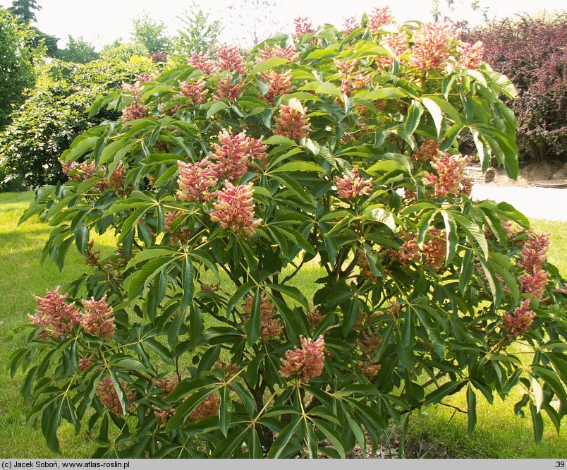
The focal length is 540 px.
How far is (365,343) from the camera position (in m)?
1.99

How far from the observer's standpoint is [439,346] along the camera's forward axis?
172cm

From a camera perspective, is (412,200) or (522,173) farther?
(522,173)

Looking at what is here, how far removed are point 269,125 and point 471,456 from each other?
2161 millimetres

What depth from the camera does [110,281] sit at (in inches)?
87.0

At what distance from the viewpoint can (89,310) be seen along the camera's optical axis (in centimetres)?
179

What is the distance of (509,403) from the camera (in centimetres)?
344

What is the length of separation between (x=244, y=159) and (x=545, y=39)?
1279 cm

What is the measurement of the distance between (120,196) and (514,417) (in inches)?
104

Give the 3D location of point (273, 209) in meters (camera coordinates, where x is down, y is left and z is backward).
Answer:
(-0.08, 0.03, -1.70)

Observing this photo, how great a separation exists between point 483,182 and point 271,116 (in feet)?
38.7

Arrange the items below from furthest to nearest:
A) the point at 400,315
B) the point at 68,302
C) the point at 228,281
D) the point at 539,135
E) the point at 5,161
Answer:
1. the point at 539,135
2. the point at 5,161
3. the point at 228,281
4. the point at 68,302
5. the point at 400,315

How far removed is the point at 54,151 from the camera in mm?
8352

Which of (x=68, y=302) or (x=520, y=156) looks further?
(x=520, y=156)

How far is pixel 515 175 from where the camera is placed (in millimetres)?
1710

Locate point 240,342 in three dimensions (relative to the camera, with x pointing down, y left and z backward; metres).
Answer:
(0.36, 0.14, -1.79)

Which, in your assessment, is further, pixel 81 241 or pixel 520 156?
pixel 520 156

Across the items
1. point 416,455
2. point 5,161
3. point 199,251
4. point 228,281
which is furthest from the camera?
point 5,161

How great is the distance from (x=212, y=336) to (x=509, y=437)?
2.07m

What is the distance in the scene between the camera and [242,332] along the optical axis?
1832 mm

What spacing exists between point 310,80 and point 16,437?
8.76ft

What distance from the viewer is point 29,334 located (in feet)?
6.57

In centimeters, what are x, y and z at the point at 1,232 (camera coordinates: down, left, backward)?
(-4, 412, -780)
